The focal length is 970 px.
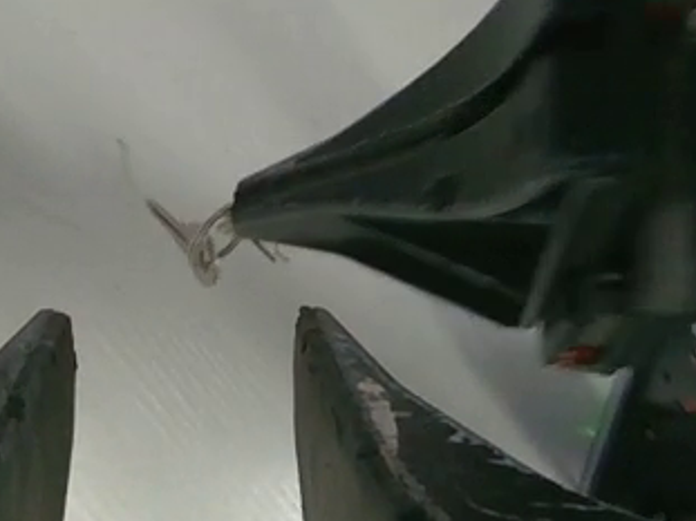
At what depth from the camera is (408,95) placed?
21.9 centimetres

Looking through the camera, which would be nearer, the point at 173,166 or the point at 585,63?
the point at 585,63

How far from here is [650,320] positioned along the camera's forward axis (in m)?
0.200

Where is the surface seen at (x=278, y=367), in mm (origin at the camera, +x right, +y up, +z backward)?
(-29, -42, -386)

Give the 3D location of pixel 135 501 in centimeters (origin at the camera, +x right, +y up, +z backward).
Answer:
(-7.3, -8.2, -32.7)

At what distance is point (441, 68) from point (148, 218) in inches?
6.53

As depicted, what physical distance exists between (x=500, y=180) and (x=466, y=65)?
3.0cm

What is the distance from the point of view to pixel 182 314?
0.353m

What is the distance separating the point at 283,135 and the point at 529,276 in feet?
0.636

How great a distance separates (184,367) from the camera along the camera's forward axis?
0.351 meters

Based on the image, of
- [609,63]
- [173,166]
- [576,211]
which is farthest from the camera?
[173,166]

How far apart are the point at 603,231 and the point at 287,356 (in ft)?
0.711

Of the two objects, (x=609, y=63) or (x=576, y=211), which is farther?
(x=576, y=211)

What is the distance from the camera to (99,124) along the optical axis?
0.335m

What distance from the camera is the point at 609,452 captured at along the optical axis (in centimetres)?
55.8

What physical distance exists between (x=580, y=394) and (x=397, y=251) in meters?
0.330

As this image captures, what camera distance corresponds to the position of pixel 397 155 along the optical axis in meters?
0.216

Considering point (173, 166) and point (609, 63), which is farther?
point (173, 166)

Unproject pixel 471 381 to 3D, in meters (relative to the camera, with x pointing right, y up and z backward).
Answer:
(0.056, -0.057, -0.480)

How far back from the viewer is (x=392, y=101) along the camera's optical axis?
0.732 ft

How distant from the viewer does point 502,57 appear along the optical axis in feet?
0.628

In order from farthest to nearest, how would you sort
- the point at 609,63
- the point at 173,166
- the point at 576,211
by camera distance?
the point at 173,166
the point at 576,211
the point at 609,63

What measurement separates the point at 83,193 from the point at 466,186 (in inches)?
6.83
